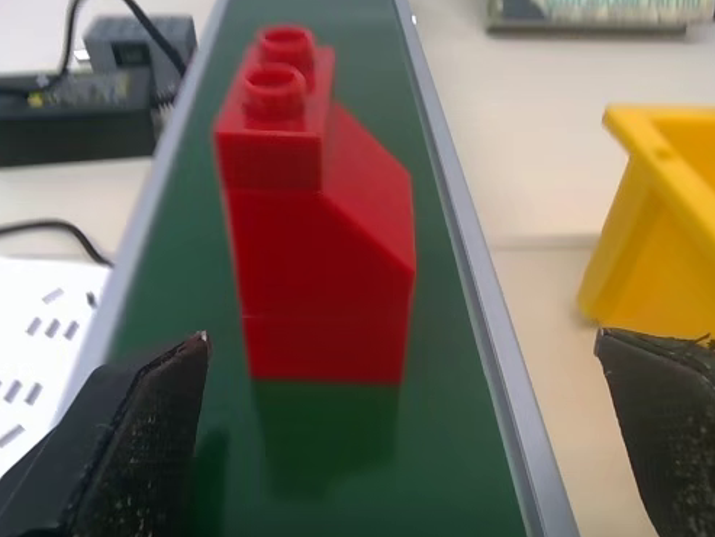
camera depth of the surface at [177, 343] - 9.3 centimetres
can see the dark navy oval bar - no
